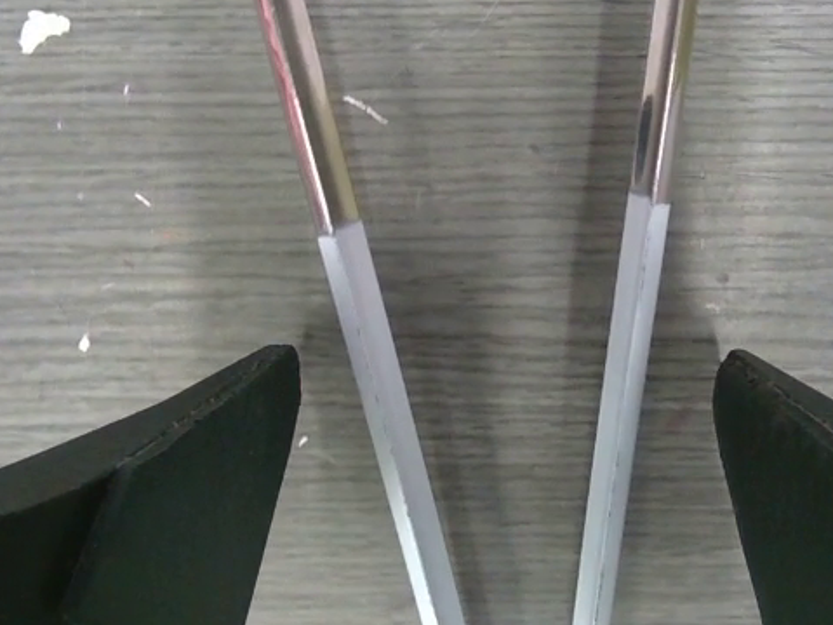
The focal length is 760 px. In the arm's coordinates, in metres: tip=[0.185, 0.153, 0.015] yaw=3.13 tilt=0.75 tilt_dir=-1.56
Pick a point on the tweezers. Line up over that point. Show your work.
Tweezers: pixel (312, 108)
Spot straight below the gripper: (502, 358)
Error right in the image ≈ -0.038 m
Error up in the image ≈ 0.051 m
Image right, in the arm's axes = (cos(yaw), sin(yaw)) = (cos(3.13), sin(3.13)) = (-1.000, 0.012)
Image up, in the arm's axes = (-sin(yaw), cos(yaw)) = (-0.012, -1.000)
Move = error right × image right + error up × image up = -0.038 × (-1.000, 0.012) + 0.051 × (-0.012, -1.000) = (0.037, -0.051) m
New position = tip + move = (0.185, 0.153) + (0.037, -0.051) = (0.222, 0.102) m
Length of the move = √(0.037² + (-0.051)²) = 0.063 m
Lined up to begin with (within 0.02 m)? 0.063 ≥ 0.02, so no
